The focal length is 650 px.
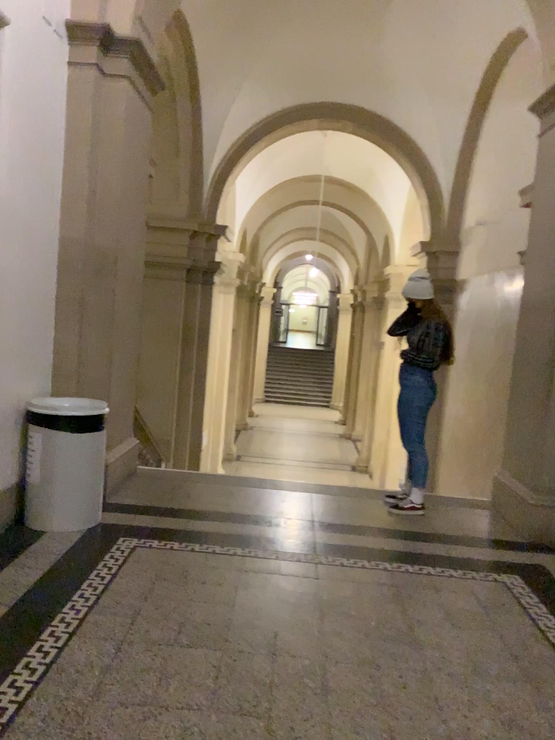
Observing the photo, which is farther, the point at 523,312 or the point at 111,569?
the point at 523,312

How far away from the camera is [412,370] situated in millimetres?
4605

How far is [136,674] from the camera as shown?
2.34 metres

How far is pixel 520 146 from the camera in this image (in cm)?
488

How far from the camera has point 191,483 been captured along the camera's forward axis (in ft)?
15.9

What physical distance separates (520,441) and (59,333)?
3.18 metres

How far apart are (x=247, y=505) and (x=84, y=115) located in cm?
277

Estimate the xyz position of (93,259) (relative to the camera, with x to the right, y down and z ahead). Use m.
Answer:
(-1.21, -0.73, 4.26)

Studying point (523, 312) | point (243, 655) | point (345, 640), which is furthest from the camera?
point (523, 312)

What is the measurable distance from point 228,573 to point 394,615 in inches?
33.4

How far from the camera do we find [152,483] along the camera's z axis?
4.74m

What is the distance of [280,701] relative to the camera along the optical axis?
2.25 m

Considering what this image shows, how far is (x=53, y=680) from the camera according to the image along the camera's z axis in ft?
7.40

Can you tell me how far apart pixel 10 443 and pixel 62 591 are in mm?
1125

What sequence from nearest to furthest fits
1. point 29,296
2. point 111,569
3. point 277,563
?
point 111,569, point 277,563, point 29,296

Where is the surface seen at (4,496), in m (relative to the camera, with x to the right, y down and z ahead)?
(-1.57, 0.73, 3.72)

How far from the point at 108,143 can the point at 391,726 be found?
372cm

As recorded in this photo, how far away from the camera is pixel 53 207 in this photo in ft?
13.3

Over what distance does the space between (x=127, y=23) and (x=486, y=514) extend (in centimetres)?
420

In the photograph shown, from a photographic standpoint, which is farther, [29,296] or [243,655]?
[29,296]

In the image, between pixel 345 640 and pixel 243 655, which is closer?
pixel 243 655

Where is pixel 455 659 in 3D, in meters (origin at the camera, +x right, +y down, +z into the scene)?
(0.72, 1.16, 2.63)

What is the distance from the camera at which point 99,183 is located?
424 cm
